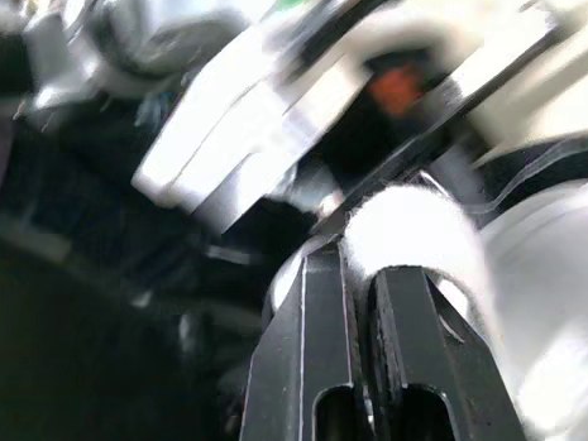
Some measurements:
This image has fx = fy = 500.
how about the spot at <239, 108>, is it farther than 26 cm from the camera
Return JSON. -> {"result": false}
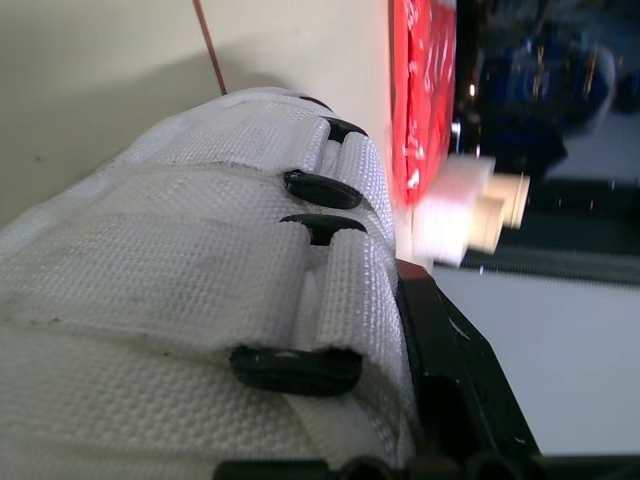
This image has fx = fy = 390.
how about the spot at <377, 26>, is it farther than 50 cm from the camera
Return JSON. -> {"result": false}
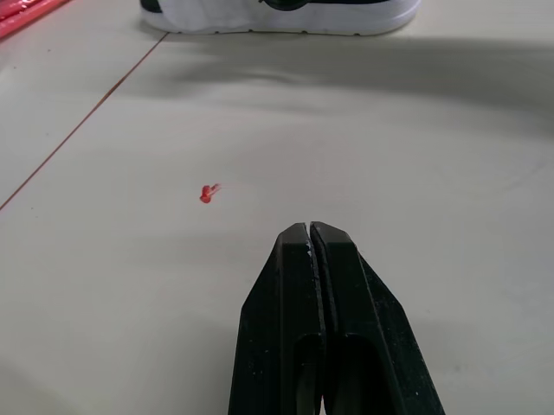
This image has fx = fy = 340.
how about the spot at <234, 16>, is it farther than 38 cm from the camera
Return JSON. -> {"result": false}
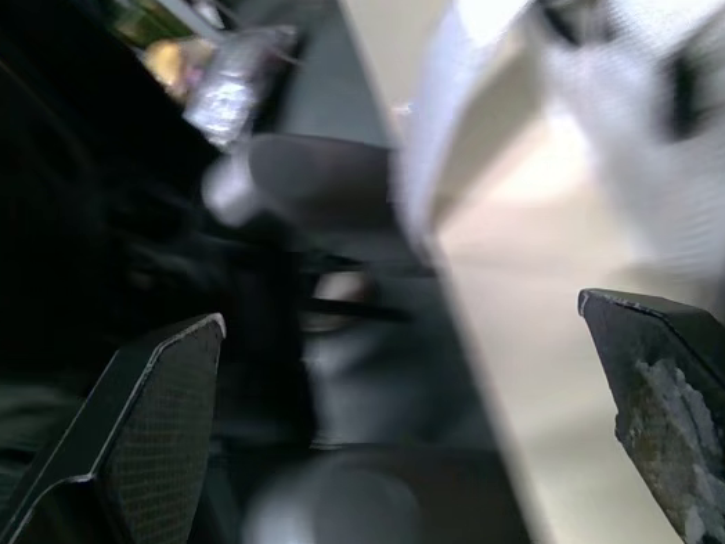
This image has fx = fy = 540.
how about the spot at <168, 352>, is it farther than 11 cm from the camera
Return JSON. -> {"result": false}
